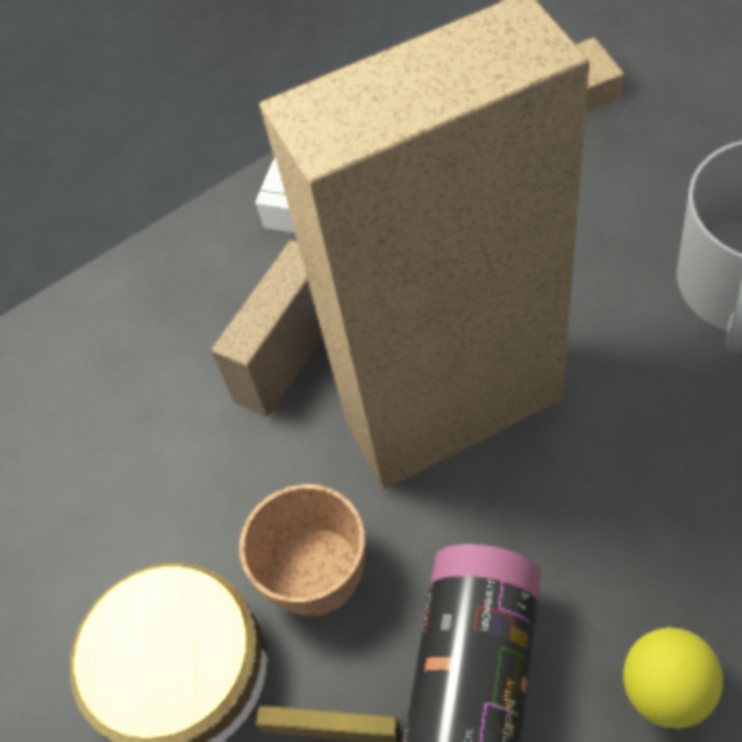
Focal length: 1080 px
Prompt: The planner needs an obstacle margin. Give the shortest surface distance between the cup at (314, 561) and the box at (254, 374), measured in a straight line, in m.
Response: 0.065

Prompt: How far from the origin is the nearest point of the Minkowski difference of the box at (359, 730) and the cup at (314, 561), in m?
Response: 0.043

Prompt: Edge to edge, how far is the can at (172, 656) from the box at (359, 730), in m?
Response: 0.005

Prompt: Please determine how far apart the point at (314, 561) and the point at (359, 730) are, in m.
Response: 0.089

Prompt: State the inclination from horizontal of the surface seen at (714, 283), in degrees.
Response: 88

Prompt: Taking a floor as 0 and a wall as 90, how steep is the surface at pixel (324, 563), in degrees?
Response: 0

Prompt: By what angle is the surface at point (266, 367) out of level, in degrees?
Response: 90

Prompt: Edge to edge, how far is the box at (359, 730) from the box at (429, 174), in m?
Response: 0.117

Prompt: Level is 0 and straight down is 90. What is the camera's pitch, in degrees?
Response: 58

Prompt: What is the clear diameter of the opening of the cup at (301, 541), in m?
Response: 0.054

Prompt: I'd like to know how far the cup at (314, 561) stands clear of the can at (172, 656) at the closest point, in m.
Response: 0.007

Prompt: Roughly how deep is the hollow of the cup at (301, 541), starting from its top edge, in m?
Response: 0.037

